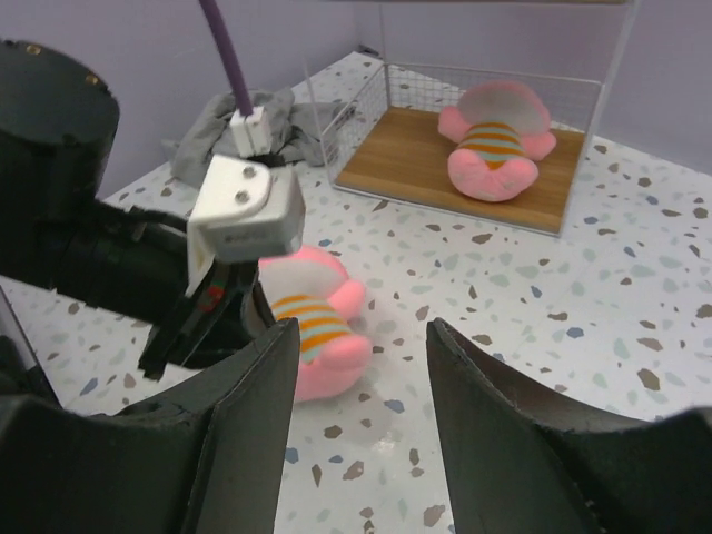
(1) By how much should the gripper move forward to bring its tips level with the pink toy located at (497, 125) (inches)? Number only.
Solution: 14.7
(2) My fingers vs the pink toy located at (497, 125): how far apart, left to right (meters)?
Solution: right 0.155
